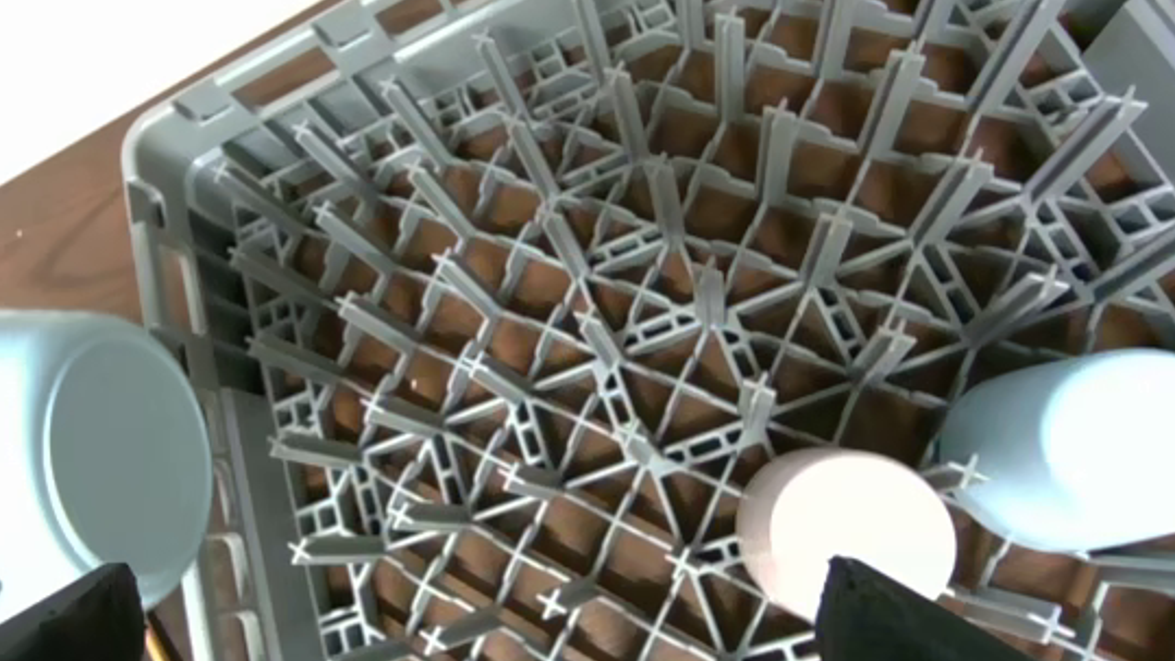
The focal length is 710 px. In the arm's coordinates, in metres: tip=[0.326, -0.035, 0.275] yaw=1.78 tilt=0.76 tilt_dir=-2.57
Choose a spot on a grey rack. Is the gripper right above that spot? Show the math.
Grey rack: at (907, 236)
Where the gripper would land: (667, 577)
Error right in the picture: about 0.123 m
Error up in the picture: about 0.158 m
Picture right, in the arm's axes = (cos(yaw), sin(yaw)) = (cos(1.78), sin(1.78)) = (-0.208, 0.978)
Picture up, in the arm's axes = (-sin(yaw), cos(yaw)) = (-0.978, -0.208)
Move = error right * picture right + error up * picture up = 0.123 * (-0.208, 0.978) + 0.158 * (-0.978, -0.208) = (-0.180, 0.087) m
Goal = tip + move = (0.326, -0.035) + (-0.180, 0.087) = (0.146, 0.052) m
Length of the move = sqrt((-0.180)^2 + 0.087^2) = 0.200 m
Lined up (within 0.02 m)? 0.200 >= 0.02, so no
